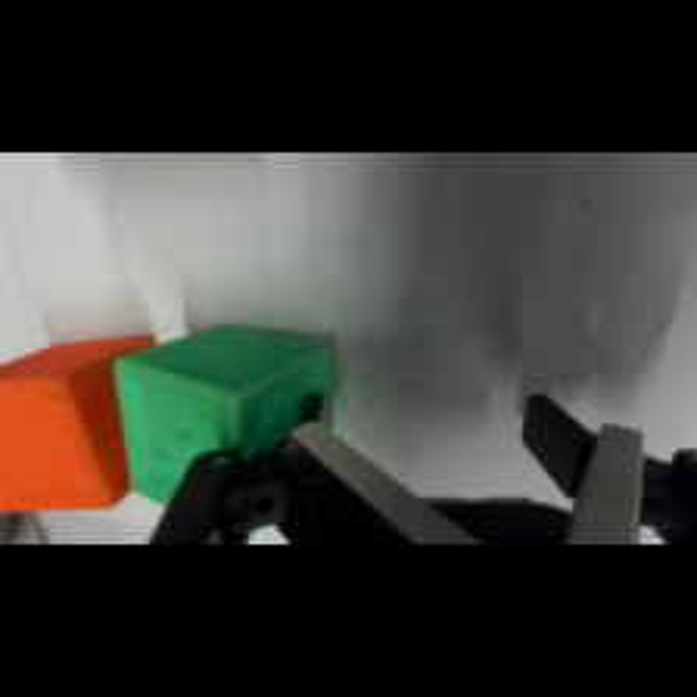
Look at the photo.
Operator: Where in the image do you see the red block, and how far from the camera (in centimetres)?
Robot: x=60, y=427, 13.2 centimeters
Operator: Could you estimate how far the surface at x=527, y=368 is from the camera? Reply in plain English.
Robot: Roughly 15.7 centimeters from the viewpoint.
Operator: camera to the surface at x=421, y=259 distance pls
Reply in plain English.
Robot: Close to 14.8 centimeters.
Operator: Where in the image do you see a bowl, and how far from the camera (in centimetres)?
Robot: I can't answer that: there isn't a bowl in the photo.
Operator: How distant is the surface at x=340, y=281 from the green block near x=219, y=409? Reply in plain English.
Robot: Straight line: 7.3 centimeters.
